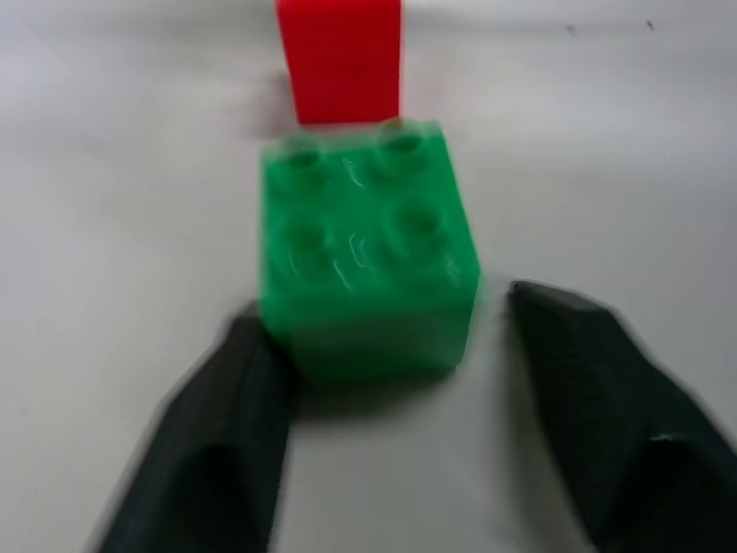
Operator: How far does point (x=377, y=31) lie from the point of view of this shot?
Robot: Roughly 4.2 inches from the viewpoint.
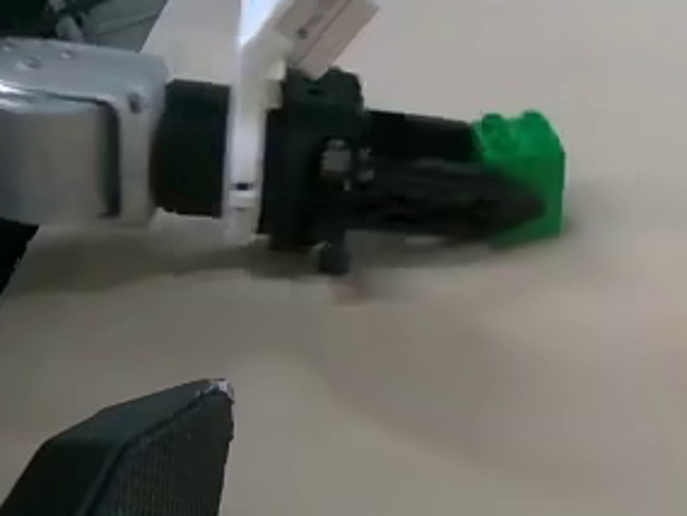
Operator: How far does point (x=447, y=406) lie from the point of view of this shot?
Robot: Roughly 11.7 inches from the viewpoint.
